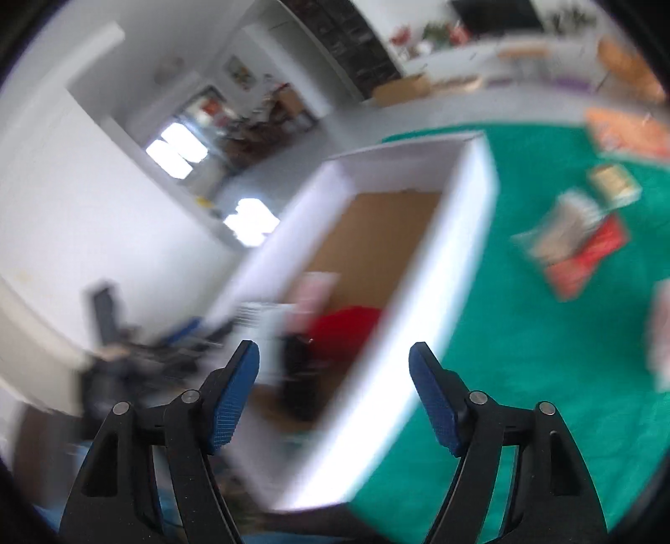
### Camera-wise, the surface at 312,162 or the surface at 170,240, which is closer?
surface at 170,240

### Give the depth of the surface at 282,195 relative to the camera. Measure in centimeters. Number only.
253

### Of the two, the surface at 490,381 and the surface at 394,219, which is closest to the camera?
surface at 490,381

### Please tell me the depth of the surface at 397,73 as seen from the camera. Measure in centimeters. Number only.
222

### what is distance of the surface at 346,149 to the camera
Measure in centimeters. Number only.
231

